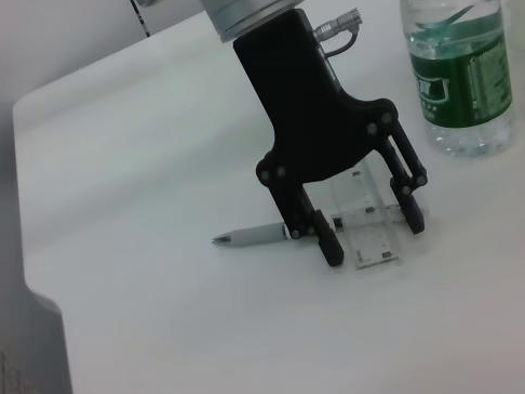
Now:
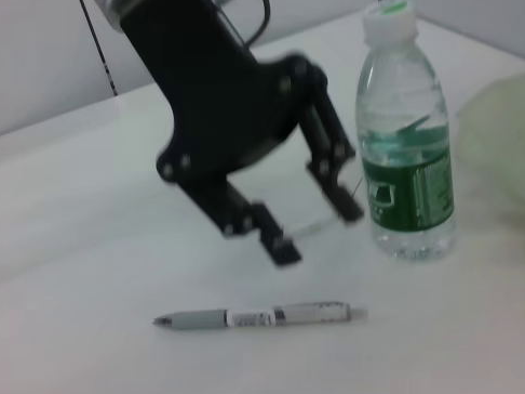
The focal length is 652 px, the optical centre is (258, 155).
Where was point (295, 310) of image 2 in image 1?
[354, 217]
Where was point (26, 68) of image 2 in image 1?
[57, 16]
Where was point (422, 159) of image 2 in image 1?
[476, 48]
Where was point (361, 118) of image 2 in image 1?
[406, 12]
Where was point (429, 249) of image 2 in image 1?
[488, 144]
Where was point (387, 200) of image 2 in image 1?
[440, 96]
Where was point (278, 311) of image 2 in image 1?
[336, 219]
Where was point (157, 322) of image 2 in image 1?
[216, 241]
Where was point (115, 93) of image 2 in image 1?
[147, 33]
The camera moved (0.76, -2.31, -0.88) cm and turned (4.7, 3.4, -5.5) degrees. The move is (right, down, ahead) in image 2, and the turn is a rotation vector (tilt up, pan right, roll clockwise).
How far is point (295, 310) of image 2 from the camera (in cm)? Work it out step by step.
Same point in image 1: (354, 217)
Lens distortion: small
Corrected for the turn = (354, 217) rotated by (-4.7, -3.4, 5.5) degrees = (307, 278)
Parallax in y = 278 - 310 = -32 px
Pixels from centre = 278 - 155 = 123 px
Depth = (focal length * move down - pixels from centre * move ahead) / parallax = (652 * (-2.31) - 123 * (-0.88)) / (-32) = (-1506.12 - (-108.24)) / (-32) = -1397.88 / (-32) = 43.7 cm
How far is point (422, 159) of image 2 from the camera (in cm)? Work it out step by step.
Same point in image 1: (476, 48)
Lens distortion: small
Corrected for the turn = (476, 48) rotated by (-4.7, -3.4, 5.5) degrees = (439, 123)
Parallax in y = 123 - 159 = -36 px
Pixels from centre = 123 - 155 = -32 px
Depth = (focal length * move down - pixels from centre * move ahead) / parallax = (652 * (-2.31) - (-32) * (-0.88)) / (-36) = (-1506.12 - 28.16) / (-36) = -1534.28 / (-36) = 42.6 cm
